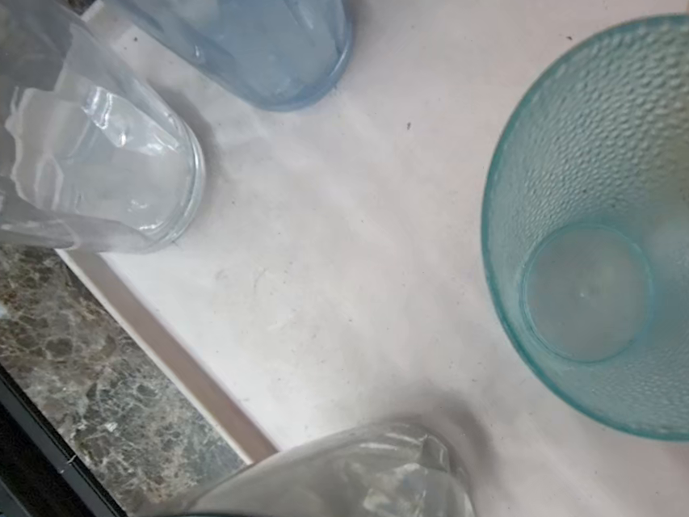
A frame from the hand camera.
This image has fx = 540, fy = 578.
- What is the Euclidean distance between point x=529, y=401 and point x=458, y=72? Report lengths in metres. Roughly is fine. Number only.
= 0.13
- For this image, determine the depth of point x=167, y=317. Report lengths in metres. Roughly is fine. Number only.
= 0.25
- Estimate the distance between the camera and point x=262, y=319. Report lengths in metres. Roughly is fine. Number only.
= 0.24
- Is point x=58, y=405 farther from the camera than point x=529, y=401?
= yes
